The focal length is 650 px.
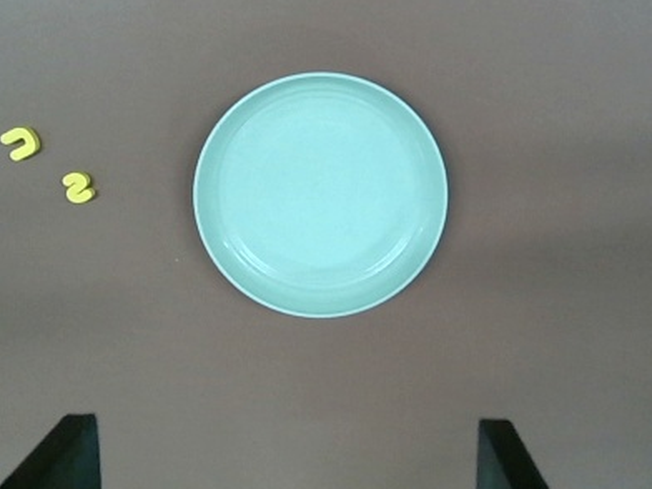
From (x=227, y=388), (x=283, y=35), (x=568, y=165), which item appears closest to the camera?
(x=283, y=35)

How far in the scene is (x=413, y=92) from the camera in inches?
19.69

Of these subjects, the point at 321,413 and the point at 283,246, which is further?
the point at 321,413

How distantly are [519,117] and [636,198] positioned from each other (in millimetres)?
123

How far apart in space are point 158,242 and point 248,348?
0.397 ft

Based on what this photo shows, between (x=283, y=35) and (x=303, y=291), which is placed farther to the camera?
(x=303, y=291)

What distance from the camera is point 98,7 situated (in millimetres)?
479

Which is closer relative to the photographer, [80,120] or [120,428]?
[80,120]

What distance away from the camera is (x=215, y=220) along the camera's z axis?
0.519 m

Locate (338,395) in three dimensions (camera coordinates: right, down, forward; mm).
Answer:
(11, 133, 585)

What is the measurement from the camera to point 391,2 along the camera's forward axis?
47.9cm

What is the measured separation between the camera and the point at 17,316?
560 mm

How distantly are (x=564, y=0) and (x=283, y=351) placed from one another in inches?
14.51

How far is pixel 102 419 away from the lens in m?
0.592

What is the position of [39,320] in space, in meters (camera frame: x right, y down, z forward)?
(-0.247, 0.064, 0.561)

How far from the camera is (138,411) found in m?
0.590

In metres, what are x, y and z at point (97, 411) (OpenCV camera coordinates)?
(-0.205, 0.149, 0.589)

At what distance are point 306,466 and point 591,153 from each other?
1.229 ft

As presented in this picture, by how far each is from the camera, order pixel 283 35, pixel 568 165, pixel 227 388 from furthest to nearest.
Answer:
pixel 227 388
pixel 568 165
pixel 283 35

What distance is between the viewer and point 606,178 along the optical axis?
52.3 centimetres

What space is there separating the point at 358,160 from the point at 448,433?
267mm

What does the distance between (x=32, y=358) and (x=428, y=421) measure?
35.5 cm

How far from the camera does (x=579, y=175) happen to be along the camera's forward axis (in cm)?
52.2
